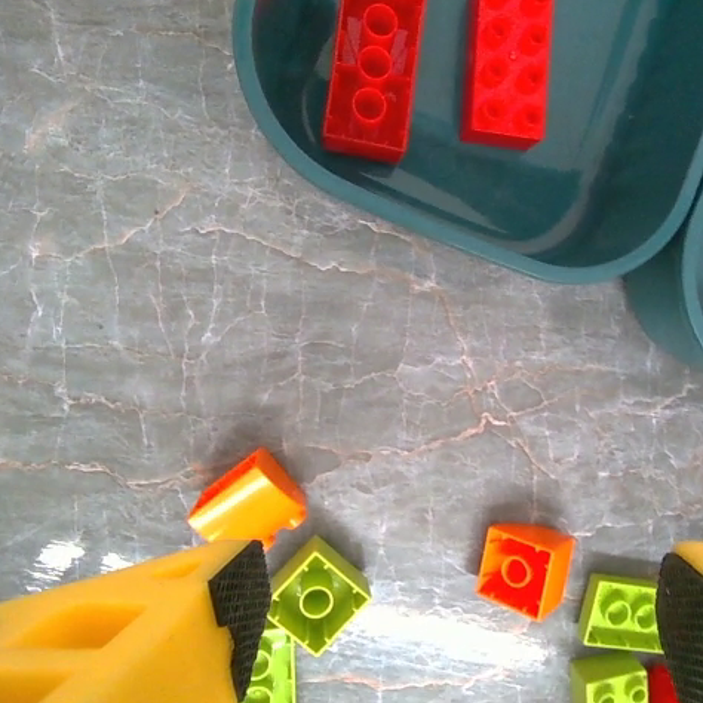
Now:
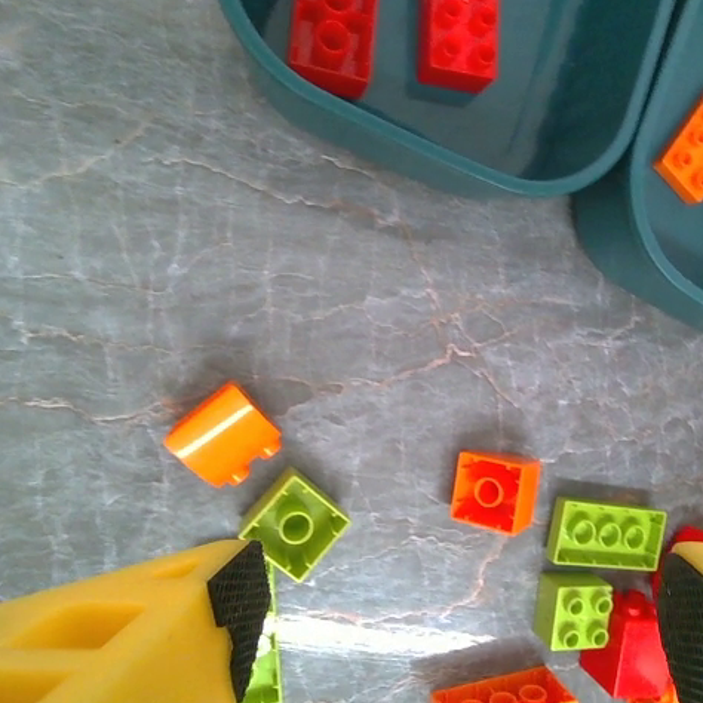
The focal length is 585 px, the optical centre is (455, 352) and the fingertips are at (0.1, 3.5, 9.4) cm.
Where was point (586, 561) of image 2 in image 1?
[619, 643]
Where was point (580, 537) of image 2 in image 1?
[614, 617]
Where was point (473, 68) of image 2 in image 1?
[519, 130]
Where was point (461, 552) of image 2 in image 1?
[488, 624]
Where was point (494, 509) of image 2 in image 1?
[521, 590]
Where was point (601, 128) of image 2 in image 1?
[656, 198]
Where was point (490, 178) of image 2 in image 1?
[527, 269]
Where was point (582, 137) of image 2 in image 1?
[634, 207]
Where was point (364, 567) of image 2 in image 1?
[386, 635]
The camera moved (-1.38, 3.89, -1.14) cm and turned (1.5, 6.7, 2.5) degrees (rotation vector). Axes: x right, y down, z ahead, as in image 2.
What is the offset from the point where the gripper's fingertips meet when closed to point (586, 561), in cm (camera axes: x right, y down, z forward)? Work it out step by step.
Match in image 1: (619, 643)
Lens distortion: small
Corrected for the turn = (619, 643) rotated by (-1.5, -6.7, -2.5) degrees = (561, 648)
Parallax in y = 648 - 561 = 87 px
Pixels from centre = 648 - 352 = 296 px
Depth = (focal length * move down - pixels from centre * move ahead) / parallax = (585 * 3.89 - 296 * (-1.14)) / 87 = (2275.65 - (-337.44)) / 87 = 2613.09 / 87 = 30.0 cm
Right of the camera = (x - centre x) * depth / focal length = (586 - 455) * 30.0 / 585 = 6.7 cm
Down from the camera = (y - centre y) * depth / focal length = (561 - 352) * 30.0 / 585 = 10.7 cm
From the fingertips = (right, down, depth) - fingertips = (6.7, 10.7, 30.0) - (0.1, 3.5, 9.4) = (6.6, 7.2, 20.6) cm
Between the fingers? no
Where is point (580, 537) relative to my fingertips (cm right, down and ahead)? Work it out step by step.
Match in image 1: (614, 617)
Lens distortion: small
Corrected for the turn = (614, 617) rotated by (-1.5, -6.7, -2.5) degrees = (555, 623)
Parallax in y = 623 - 537 = 86 px
Pixels from centre = 623 - 352 = 271 px
Depth = (focal length * move down - pixels from centre * move ahead) / parallax = (585 * 3.89 - 271 * (-1.14)) / 86 = (2275.65 - (-308.94)) / 86 = 2584.59 / 86 = 30.1 cm
Right of the camera = (x - centre x) * depth / focal length = (580 - 455) * 30.1 / 585 = 6.4 cm
Down from the camera = (y - centre y) * depth / focal length = (537 - 352) * 30.1 / 585 = 9.5 cm
From the fingertips = (right, down, depth) - fingertips = (6.4, 9.5, 30.1) - (0.1, 3.5, 9.4) = (6.3, 6.0, 20.7) cm
Between the fingers? no
